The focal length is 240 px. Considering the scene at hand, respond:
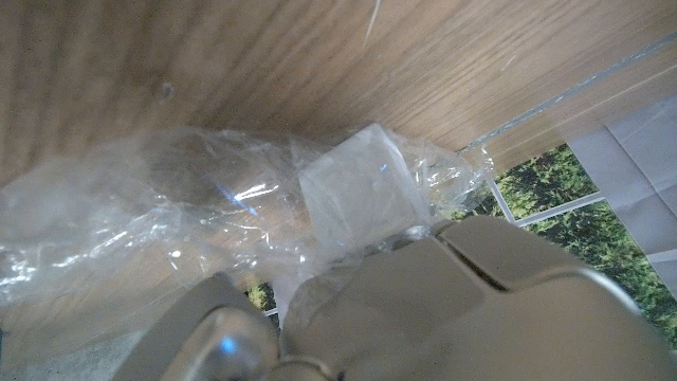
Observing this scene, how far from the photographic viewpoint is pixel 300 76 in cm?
8.0

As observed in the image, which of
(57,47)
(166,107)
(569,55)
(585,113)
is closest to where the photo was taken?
(57,47)

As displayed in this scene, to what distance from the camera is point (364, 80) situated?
9.2cm

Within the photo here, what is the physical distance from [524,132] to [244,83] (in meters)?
0.274

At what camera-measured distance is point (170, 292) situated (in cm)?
34.0

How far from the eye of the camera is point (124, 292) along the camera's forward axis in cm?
25.2

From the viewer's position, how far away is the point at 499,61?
11.3 cm

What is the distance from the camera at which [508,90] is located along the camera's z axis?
14.3 cm

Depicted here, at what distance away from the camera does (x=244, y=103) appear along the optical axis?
8.1cm

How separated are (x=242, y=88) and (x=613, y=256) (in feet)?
1.694

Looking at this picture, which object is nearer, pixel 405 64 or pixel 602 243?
pixel 405 64

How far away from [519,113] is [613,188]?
313 mm

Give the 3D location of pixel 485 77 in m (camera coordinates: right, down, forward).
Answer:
(0.078, -0.056, 0.121)

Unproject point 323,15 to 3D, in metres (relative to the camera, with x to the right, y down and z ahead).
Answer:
(-0.003, -0.045, 0.064)

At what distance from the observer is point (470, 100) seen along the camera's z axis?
0.136 m

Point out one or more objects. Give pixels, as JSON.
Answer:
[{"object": "small box", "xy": [354, 193]}]

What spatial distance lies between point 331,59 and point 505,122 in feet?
0.590

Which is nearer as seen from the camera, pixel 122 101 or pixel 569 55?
pixel 122 101
